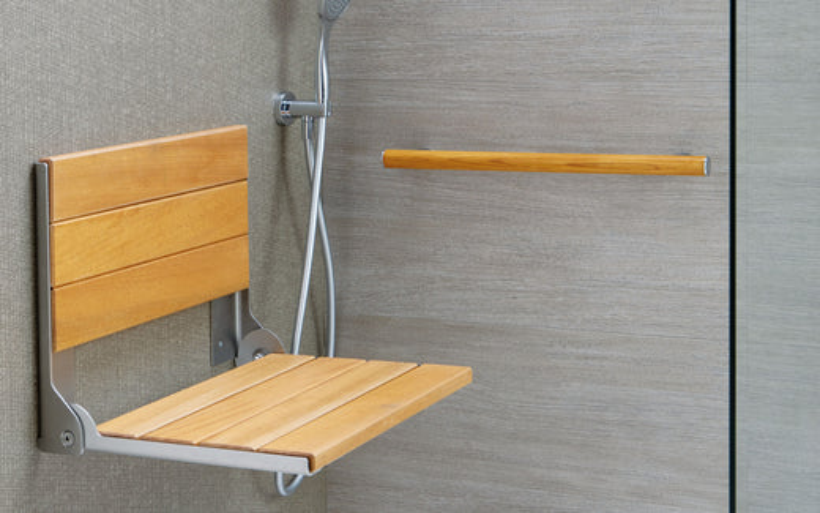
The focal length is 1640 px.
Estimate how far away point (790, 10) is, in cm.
191.2
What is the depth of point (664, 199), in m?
3.037
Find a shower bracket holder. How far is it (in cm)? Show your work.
Pixel: (297, 108)
Endpoints: (273, 108), (330, 109)
Span in the image = √((330 - 273)² + (109 - 108)²) = 57 px
Physical span ≈ 10.5 cm
Depth = focal length · physical span / span in the image = 1640 · 10.5 / 57 = 302.1 cm
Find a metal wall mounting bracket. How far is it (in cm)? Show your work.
Pixel: (54, 363)
Endpoints: (38, 164), (60, 452)
Span in the image = √((60 - 38)² + (452 - 164)²) = 289 px
Physical span ≈ 43.2 cm
Depth = focal length · physical span / span in the image = 1640 · 43.2 / 289 = 245.1 cm
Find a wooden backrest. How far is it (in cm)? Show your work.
Pixel: (145, 231)
Endpoints: (52, 307), (246, 149)
Span in the image = √((246 - 52)² + (307 - 149)²) = 250 px
Physical span ≈ 39.7 cm
Depth = focal length · physical span / span in the image = 1640 · 39.7 / 250 = 260.4 cm
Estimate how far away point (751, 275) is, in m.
1.953
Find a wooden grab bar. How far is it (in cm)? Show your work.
Pixel: (546, 163)
Endpoints: (382, 157), (707, 166)
Span in the image = √((707 - 382)² + (166 - 157)²) = 325 px
Physical span ≈ 60.1 cm
Depth = focal length · physical span / span in the image = 1640 · 60.1 / 325 = 303.3 cm
